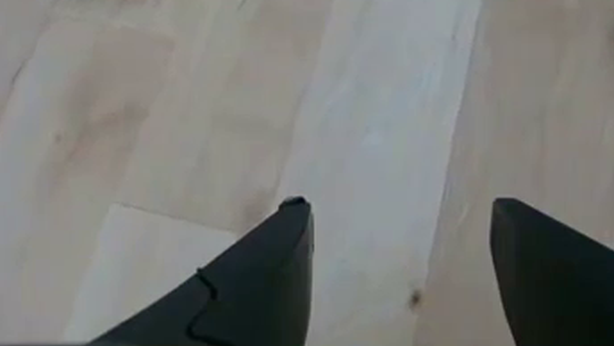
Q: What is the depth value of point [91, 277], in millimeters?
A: Maybe 169 mm.
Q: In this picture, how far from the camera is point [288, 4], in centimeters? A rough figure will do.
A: The depth is 19 cm.
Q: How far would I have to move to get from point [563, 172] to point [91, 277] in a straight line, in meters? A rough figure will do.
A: Just about 0.13 m.
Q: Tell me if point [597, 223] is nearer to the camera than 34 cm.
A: yes
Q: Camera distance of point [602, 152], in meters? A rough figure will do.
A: It's roughly 0.16 m from the lens.
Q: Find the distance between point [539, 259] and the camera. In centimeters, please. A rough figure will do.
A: The camera is 8 cm from point [539, 259].
